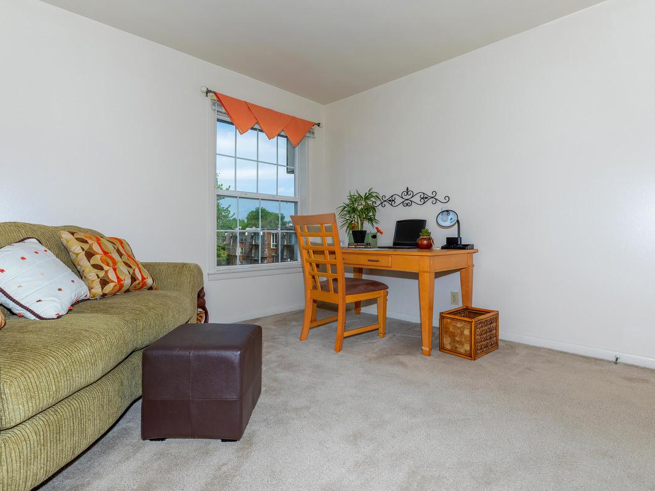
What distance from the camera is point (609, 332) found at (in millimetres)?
2318

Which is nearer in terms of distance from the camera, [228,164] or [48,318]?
[48,318]

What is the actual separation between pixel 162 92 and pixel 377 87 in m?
1.97

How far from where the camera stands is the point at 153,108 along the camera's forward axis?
9.50ft

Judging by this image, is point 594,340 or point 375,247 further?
point 375,247

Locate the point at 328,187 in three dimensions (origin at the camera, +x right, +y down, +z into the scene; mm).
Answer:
(16, -650, 4141)

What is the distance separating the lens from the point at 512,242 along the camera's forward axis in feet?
9.02

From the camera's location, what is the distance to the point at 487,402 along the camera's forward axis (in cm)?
174

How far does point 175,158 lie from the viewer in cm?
304

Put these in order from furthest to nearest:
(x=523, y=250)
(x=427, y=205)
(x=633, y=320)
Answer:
(x=427, y=205)
(x=523, y=250)
(x=633, y=320)

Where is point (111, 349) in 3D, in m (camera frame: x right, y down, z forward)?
(-0.79, 0.38, 1.37)

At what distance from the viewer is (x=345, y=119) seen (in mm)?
3969

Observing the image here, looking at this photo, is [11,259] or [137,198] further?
[137,198]

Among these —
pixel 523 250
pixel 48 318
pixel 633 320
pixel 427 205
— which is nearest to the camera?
pixel 48 318

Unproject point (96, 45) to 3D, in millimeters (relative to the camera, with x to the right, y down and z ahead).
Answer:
(-1599, -1386, 2604)

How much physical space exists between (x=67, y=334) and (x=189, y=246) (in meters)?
1.88

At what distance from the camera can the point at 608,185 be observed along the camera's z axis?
2.30 metres

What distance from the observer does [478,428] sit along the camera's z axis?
4.94 ft

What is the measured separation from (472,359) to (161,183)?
261 centimetres

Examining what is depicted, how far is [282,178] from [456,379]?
262cm

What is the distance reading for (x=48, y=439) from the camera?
3.61ft

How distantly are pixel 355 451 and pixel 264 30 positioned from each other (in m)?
2.72

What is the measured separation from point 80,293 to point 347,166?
2.80 meters
